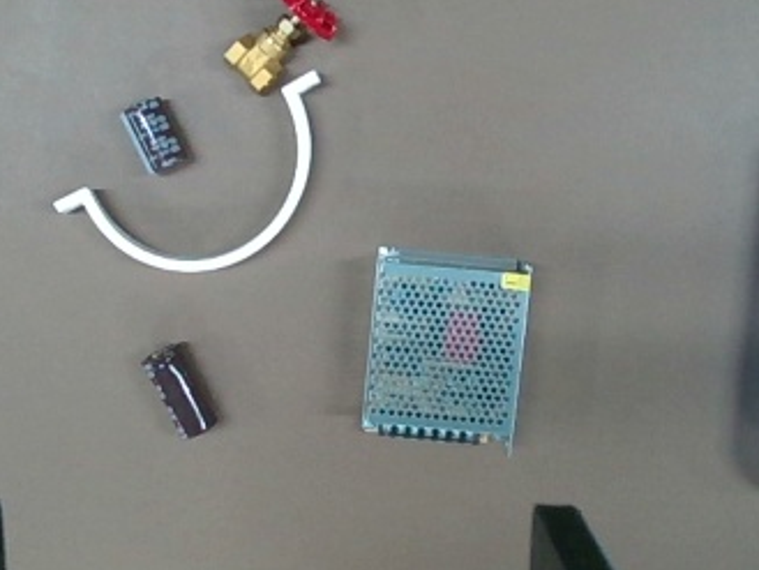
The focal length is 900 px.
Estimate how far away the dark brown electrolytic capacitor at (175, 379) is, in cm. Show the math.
Physical size ≈ 6.3 cm
Opposite edges: (160, 349), (202, 431)
Size in the image = √((202 - 160)² + (431 - 349)²) = 92 px
Depth = focal length × physical size / size in the image = 900 × 6.3 / 92 = 61.6 cm
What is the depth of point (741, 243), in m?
0.621
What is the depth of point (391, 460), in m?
0.637
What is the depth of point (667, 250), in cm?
62.2
